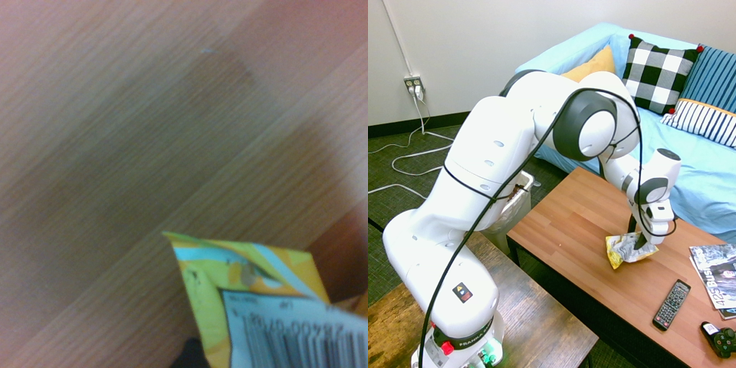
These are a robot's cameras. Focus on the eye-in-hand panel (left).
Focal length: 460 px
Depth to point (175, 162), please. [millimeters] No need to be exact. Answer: Around 127 mm
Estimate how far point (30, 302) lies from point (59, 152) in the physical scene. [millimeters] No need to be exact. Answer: Around 41 mm
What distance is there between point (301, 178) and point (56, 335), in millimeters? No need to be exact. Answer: Around 81 mm
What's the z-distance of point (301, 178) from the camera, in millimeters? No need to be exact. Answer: Around 134 mm
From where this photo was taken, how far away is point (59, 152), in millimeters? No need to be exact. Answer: Around 120 mm
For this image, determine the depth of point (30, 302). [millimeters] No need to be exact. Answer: Around 125 mm
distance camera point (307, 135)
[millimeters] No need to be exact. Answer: Around 133 mm
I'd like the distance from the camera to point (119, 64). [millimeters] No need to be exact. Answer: Around 121 mm
